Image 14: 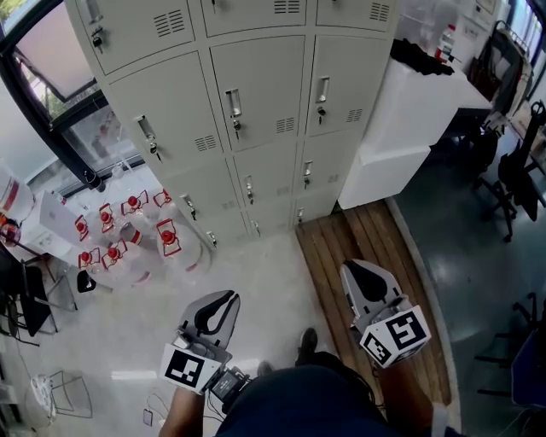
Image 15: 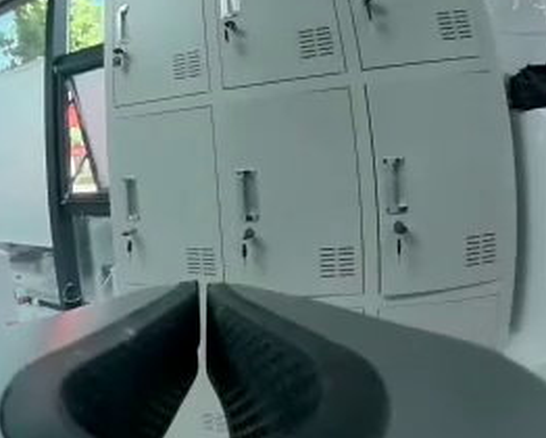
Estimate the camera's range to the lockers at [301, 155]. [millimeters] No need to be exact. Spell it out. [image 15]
six hundred forty-nine millimetres
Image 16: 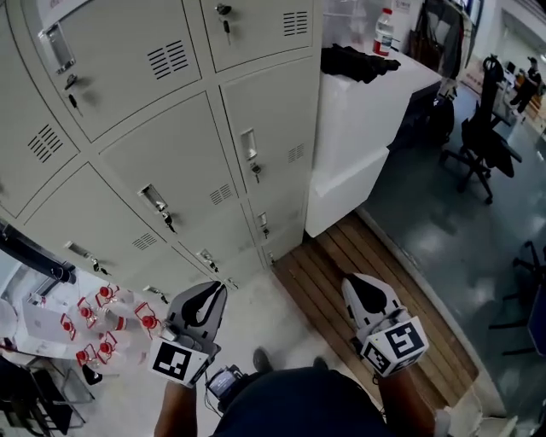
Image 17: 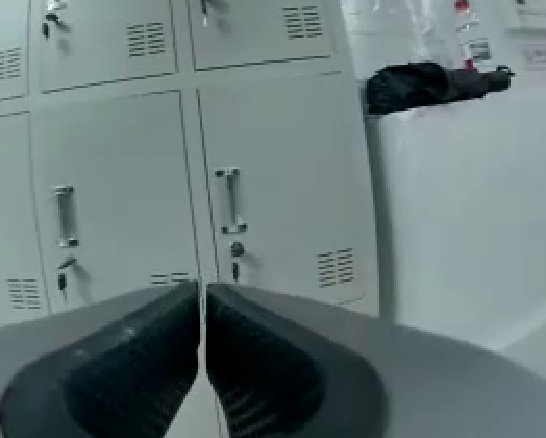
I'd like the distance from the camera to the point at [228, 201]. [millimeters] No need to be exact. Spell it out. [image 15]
six hundred ninety-one millimetres
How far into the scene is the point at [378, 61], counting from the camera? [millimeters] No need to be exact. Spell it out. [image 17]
six hundred thirty-four millimetres
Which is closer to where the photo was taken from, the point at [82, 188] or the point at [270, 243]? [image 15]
the point at [270, 243]
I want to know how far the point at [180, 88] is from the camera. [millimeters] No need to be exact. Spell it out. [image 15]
six hundred fifty-four millimetres
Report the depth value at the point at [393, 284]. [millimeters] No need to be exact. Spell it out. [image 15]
six hundred eighty-one millimetres
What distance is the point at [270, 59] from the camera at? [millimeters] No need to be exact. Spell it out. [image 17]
five hundred fourteen millimetres
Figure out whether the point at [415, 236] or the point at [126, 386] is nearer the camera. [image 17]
the point at [126, 386]
